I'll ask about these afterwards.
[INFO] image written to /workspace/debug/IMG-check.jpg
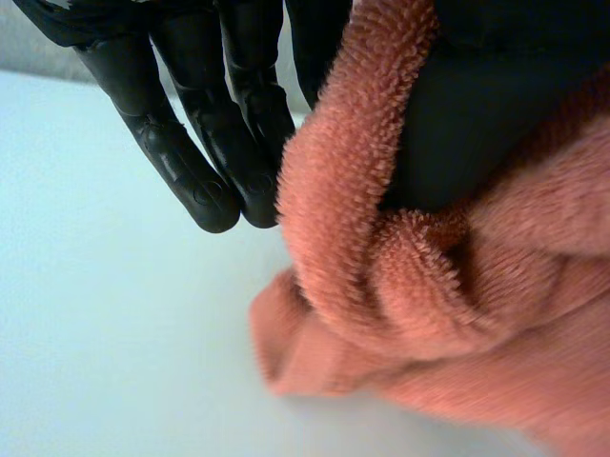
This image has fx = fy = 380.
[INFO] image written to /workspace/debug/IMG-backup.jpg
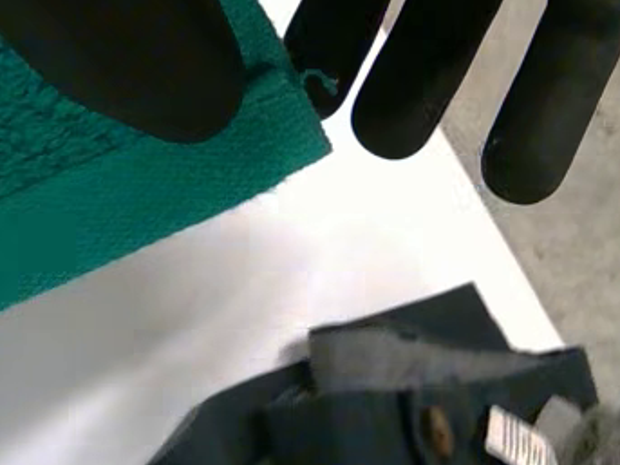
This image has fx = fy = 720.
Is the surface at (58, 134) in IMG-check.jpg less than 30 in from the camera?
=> Yes.
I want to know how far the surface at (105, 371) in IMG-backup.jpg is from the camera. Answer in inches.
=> Roughly 8.6 in.
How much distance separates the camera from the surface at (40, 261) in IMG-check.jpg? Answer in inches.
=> The surface at (40, 261) in IMG-check.jpg sits about 10.9 in away.
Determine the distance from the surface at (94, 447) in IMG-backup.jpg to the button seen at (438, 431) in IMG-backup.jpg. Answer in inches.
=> The distance is about 4.2 in.
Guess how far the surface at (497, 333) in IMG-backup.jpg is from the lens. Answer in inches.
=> Somewhere near 14.0 in.
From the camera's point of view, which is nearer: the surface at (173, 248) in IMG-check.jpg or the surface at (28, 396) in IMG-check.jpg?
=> The nearer one is the surface at (28, 396) in IMG-check.jpg.
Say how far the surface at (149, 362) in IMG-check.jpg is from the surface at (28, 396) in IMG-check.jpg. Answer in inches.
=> 2.6 in
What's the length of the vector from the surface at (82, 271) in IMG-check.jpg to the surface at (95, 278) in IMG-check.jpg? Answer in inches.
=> 0.5 in
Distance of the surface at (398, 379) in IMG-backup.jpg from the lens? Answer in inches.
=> 9.8 in or so.
